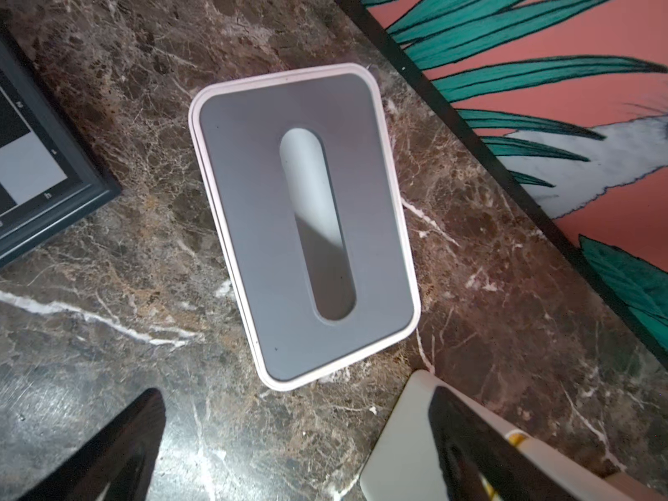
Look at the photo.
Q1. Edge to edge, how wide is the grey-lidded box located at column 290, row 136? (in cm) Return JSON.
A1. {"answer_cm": 12.4}

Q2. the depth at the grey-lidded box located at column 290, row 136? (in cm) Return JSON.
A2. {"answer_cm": 18.1}

